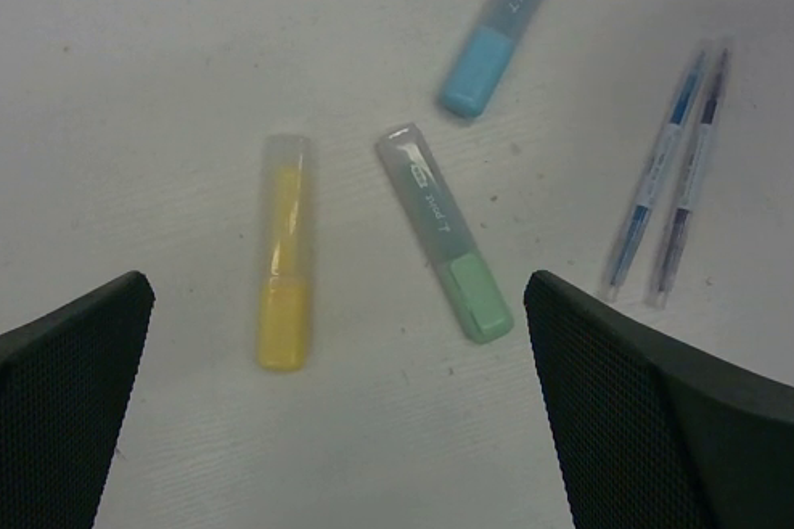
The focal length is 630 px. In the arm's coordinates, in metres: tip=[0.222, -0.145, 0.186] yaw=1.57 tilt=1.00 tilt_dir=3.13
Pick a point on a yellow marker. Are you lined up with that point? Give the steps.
Yellow marker: at (285, 307)
Where the gripper would land if lowered straight down: (338, 313)
Offset right in the image ≈ -0.026 m
Offset up in the image ≈ 0.002 m
Image right, in the arm's axes = (cos(yaw), sin(yaw)) = (cos(1.57), sin(1.57)) = (0.001, 1.000)
Image up, in the arm's axes = (-sin(yaw), cos(yaw)) = (-1.000, 0.001)
Move = offset right × image right + offset up × image up = -0.026 × (0.001, 1.000) + 0.002 × (-1.000, 0.001) = (-0.002, -0.026) m
Target = tip + move = (0.222, -0.145) + (-0.002, -0.026) = (0.220, -0.171) m
Length of the move = √((-0.002)² + (-0.026)²) = 0.026 m
Lined up (within 0.02 m)? 0.026 ≥ 0.02, so no
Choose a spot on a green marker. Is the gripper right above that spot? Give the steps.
Green marker: at (468, 280)
Where the gripper would land if lowered straight down: (338, 313)
Offset right in the image ≈ 0.064 m
Offset up in the image ≈ 0.016 m
Image right, in the arm's axes = (cos(yaw), sin(yaw)) = (cos(1.57), sin(1.57)) = (0.001, 1.000)
Image up, in the arm's axes = (-sin(yaw), cos(yaw)) = (-1.000, 0.001)
Move = offset right × image right + offset up × image up = 0.064 × (0.001, 1.000) + 0.016 × (-1.000, 0.001) = (-0.016, 0.064) m
Target = tip + move = (0.222, -0.145) + (-0.016, 0.064) = (0.206, -0.081) m
Length of the move = √((-0.016)² + 0.064²) = 0.066 m
Lined up (within 0.02 m)? 0.066 ≥ 0.02, so no
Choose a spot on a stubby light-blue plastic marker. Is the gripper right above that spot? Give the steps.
Stubby light-blue plastic marker: at (478, 69)
Where the gripper would land if lowered straight down: (338, 313)
Offset right in the image ≈ 0.070 m
Offset up in the image ≈ 0.122 m
Image right, in the arm's axes = (cos(yaw), sin(yaw)) = (cos(1.57), sin(1.57)) = (0.001, 1.000)
Image up, in the arm's axes = (-sin(yaw), cos(yaw)) = (-1.000, 0.001)
Move = offset right × image right + offset up × image up = 0.070 × (0.001, 1.000) + 0.122 × (-1.000, 0.001) = (-0.122, 0.070) m
Target = tip + move = (0.222, -0.145) + (-0.122, 0.070) = (0.100, -0.075) m
Length of the move = √((-0.122)² + 0.070²) = 0.141 m
Lined up (within 0.02 m)? 0.141 ≥ 0.02, so no
